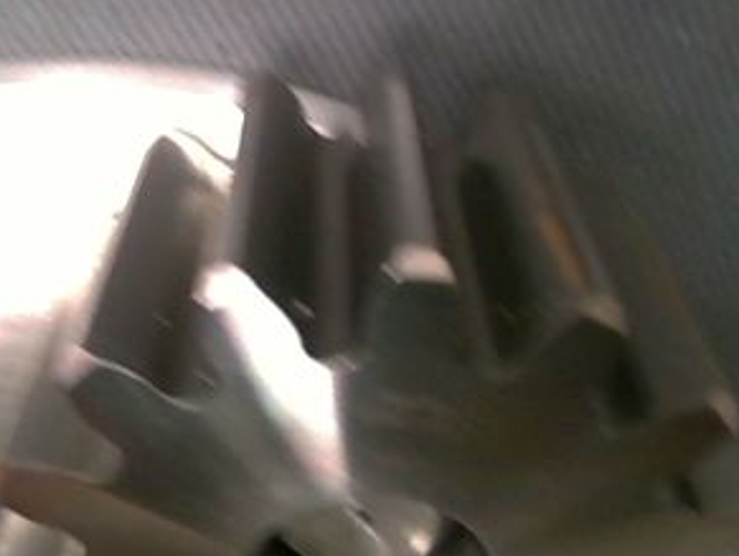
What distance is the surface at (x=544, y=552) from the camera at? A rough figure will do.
3 inches
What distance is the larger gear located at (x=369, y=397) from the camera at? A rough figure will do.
2 inches
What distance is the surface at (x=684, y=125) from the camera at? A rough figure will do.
4 inches
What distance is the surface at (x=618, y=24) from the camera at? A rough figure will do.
3 inches
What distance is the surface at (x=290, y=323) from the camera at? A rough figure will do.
2 inches
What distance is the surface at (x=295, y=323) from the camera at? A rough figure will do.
2 inches
